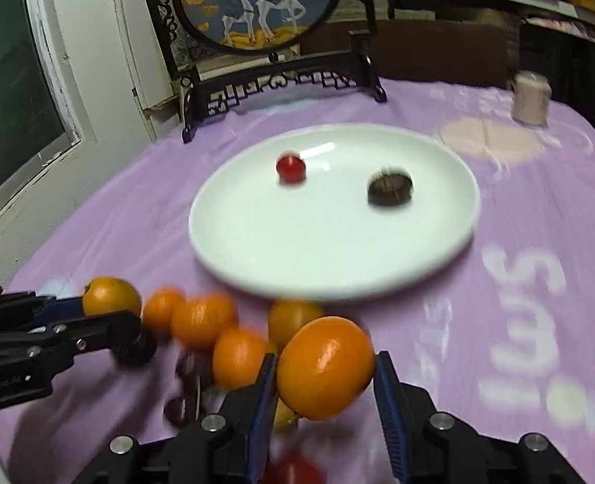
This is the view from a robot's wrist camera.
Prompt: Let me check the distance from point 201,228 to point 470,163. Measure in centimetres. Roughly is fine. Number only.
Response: 30

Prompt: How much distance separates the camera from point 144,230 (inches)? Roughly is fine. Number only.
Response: 13

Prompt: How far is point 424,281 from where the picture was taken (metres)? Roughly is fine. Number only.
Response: 0.22

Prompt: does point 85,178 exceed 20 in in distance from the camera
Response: Yes

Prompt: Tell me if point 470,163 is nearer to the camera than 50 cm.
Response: Yes

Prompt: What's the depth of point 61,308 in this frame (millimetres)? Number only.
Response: 151

